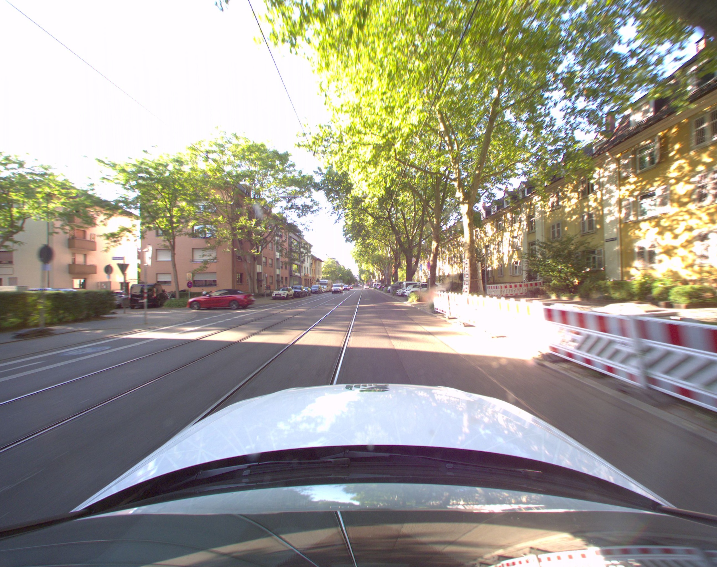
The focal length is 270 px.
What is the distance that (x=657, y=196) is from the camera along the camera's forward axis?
15548 mm

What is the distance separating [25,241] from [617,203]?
54511 mm

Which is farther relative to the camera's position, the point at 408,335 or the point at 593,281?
the point at 593,281

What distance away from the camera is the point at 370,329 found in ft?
29.8

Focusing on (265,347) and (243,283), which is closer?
(265,347)

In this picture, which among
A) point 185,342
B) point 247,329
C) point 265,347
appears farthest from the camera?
point 247,329

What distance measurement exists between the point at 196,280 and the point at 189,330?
2627 cm

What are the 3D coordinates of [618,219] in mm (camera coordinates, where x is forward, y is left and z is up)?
(17955, -17054, 4149)

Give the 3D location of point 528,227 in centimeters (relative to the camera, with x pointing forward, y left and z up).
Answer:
(2845, -1753, 571)

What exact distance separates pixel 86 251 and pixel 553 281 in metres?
49.3

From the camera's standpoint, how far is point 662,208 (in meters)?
15.3

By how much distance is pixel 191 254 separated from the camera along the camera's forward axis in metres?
31.8

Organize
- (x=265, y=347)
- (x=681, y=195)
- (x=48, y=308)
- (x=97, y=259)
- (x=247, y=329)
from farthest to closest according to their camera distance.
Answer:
(x=97, y=259) → (x=681, y=195) → (x=48, y=308) → (x=247, y=329) → (x=265, y=347)

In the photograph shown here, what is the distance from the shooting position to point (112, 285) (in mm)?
35463

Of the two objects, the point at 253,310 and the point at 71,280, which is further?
the point at 71,280

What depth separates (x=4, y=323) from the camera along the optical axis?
9.37 meters

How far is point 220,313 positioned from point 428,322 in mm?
12375

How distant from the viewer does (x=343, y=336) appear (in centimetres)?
795

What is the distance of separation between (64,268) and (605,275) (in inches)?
2041

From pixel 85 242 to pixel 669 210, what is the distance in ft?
171

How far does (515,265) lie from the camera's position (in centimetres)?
3167

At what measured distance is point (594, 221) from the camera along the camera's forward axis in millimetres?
20399

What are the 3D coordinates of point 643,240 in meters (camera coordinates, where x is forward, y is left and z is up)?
(16.46, -17.17, 2.51)
